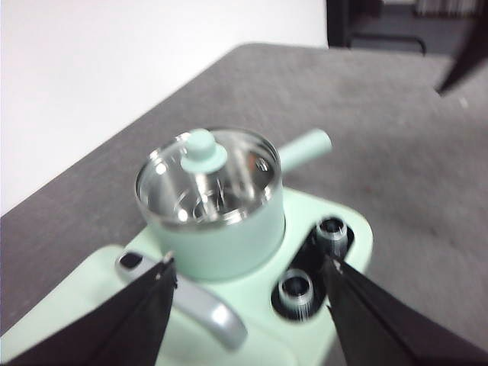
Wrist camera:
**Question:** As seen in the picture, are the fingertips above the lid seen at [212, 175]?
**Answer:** no

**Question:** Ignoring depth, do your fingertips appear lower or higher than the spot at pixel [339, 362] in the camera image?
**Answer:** higher

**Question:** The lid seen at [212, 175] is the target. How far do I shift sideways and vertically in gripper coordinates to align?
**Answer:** left by 4.1 cm; down by 5.0 cm

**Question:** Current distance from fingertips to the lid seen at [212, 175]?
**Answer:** 25.1 cm

